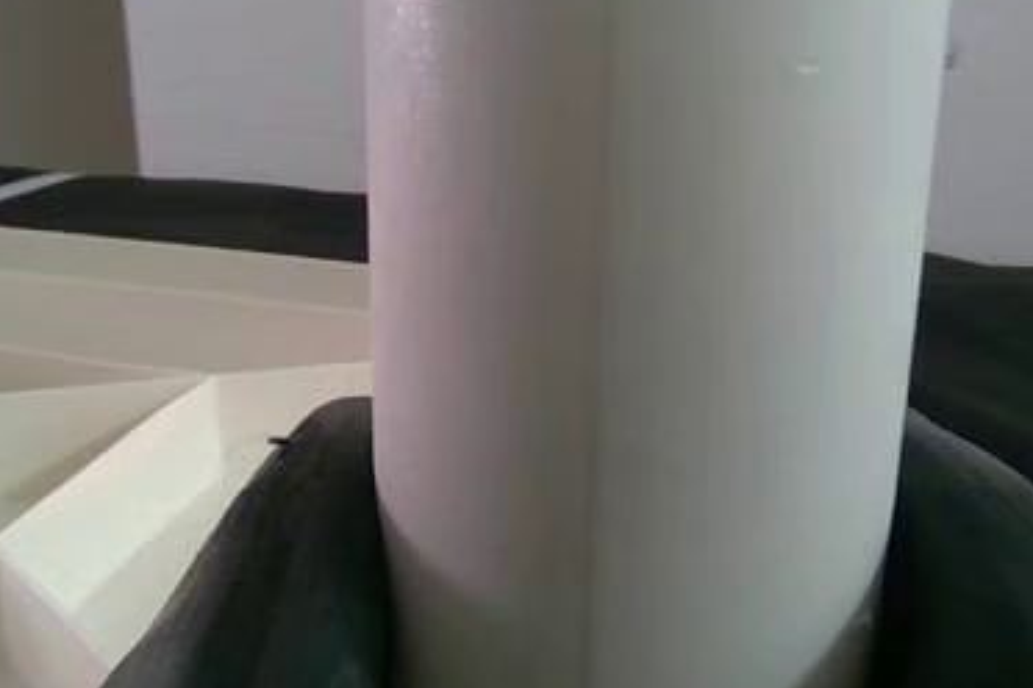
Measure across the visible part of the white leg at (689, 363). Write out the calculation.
Actual size ≈ 3.2 cm
Endpoints: (376, 363), (906, 363)
Size in pixels = 906 − 376 = 530 px
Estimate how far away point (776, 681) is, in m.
0.065
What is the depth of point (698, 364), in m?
0.060
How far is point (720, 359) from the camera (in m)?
0.060
